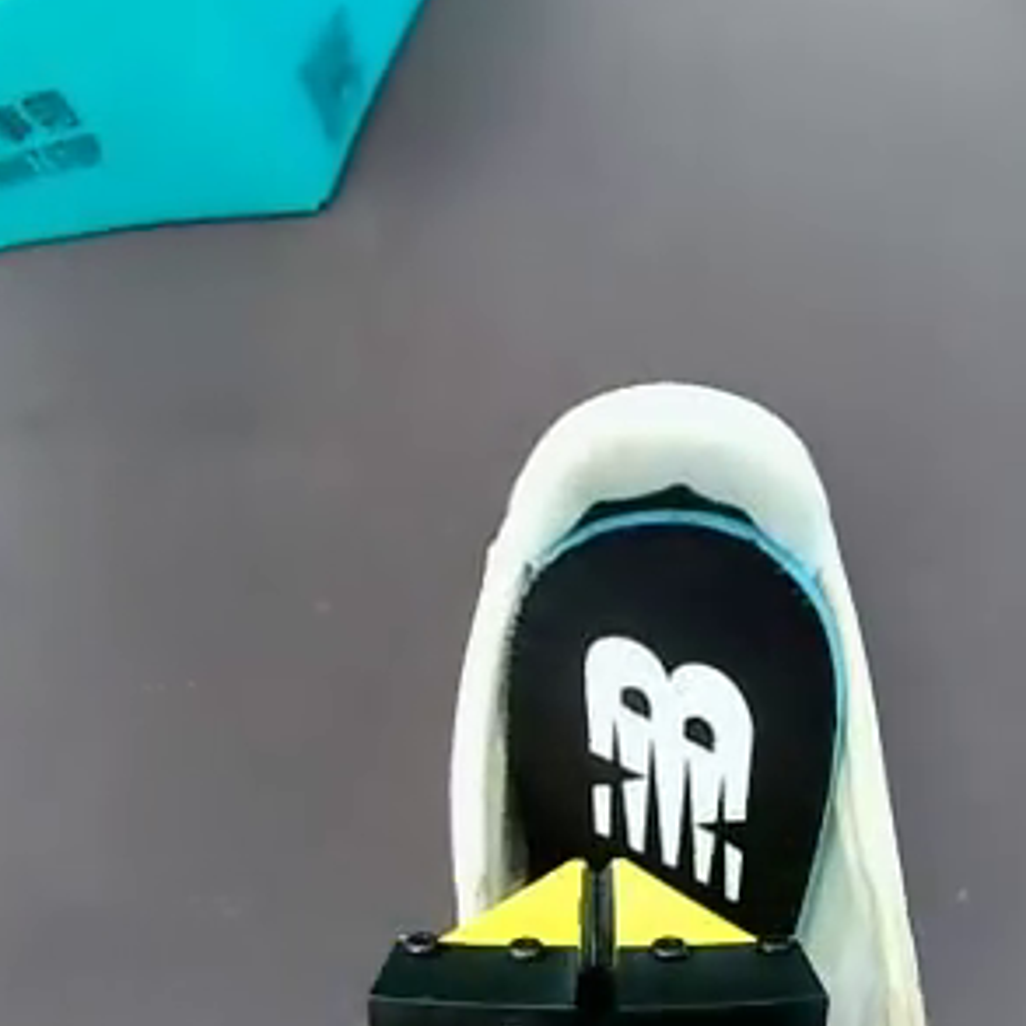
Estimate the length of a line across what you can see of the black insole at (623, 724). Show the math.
Actual span ≈ 5.5 cm
Endpoints: (509, 724), (835, 724)
Span in the image = 835 - 509 = 326 px
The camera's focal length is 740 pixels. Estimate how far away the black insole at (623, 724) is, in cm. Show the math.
Distance = focal length × actual span / span in the image = 740 × 5.5 / 326 = 12.5 cm
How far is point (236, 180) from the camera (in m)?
0.214
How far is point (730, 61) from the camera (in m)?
0.251
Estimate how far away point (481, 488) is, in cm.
21.9
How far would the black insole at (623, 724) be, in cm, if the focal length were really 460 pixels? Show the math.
Distance = focal length × actual span / span in the image = 460 × 5.5 / 326 = 7.8 cm
